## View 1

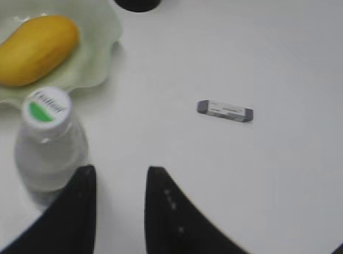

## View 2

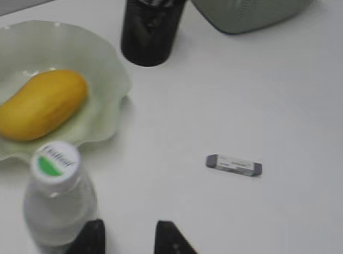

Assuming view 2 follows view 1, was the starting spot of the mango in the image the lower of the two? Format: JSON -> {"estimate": "no"}
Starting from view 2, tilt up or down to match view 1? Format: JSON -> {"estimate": "down"}
